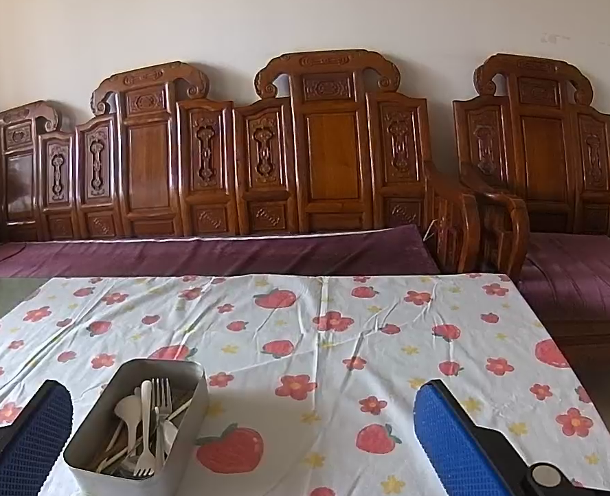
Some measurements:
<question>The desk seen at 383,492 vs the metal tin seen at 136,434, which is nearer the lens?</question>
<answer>desk</answer>
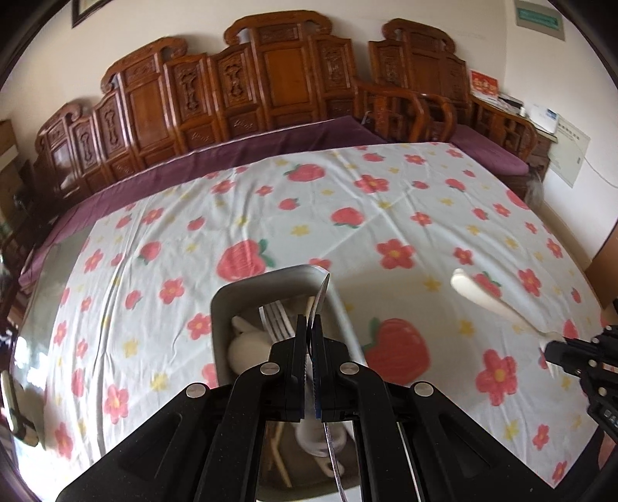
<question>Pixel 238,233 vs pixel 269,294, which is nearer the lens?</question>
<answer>pixel 269,294</answer>
